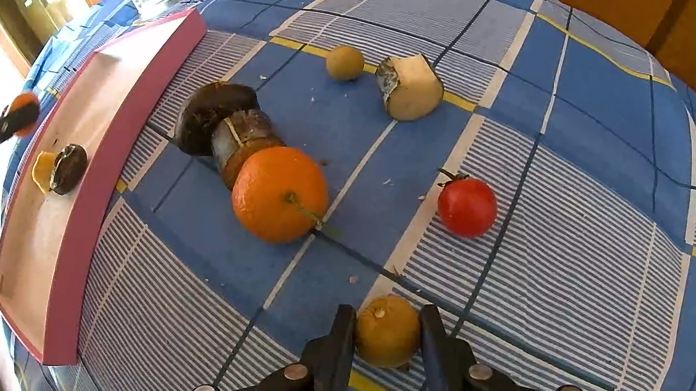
Q: Sweeping your eyes across from the right edge, would the tomato at pixel (x=467, y=206) be seen before or after the midpoint?
A: before
Q: If a printer prints this photo starting from its top edge, which of the tomato at pixel (x=467, y=206) or the small yellowish fruit at pixel (x=389, y=338) gets printed first?
A: the tomato
